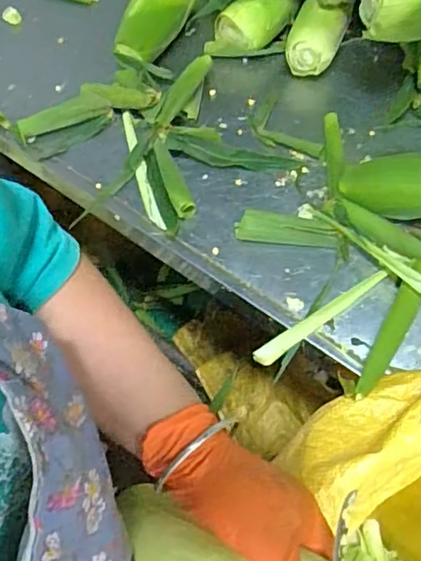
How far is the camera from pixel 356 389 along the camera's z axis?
519mm

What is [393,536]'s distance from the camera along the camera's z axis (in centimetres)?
85.0

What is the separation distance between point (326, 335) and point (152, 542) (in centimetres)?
28.1

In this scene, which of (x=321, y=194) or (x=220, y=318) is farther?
(x=220, y=318)

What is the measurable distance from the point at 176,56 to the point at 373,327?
490mm

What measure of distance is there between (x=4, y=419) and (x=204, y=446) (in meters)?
0.153

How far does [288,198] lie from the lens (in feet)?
2.190

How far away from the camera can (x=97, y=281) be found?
1.289ft

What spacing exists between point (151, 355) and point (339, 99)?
528mm

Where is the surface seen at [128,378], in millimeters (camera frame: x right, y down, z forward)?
(-53, 64, 363)

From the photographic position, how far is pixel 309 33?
0.706 meters

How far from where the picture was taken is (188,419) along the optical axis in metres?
0.354

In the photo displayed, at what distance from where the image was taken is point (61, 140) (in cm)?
74.3

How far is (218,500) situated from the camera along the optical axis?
33.2 cm

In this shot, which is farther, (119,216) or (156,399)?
(119,216)

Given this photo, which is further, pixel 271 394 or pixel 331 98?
pixel 271 394

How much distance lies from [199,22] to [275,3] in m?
0.111

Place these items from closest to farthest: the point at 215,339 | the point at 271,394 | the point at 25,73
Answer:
1. the point at 25,73
2. the point at 271,394
3. the point at 215,339

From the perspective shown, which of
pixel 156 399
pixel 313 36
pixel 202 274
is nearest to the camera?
pixel 156 399

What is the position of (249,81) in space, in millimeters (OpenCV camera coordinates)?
(58, -294, 788)

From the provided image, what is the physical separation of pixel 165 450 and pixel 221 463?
37mm

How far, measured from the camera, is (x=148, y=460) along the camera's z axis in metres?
0.362

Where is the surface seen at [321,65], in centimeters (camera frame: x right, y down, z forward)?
(15.4, -29.8, 73.3)
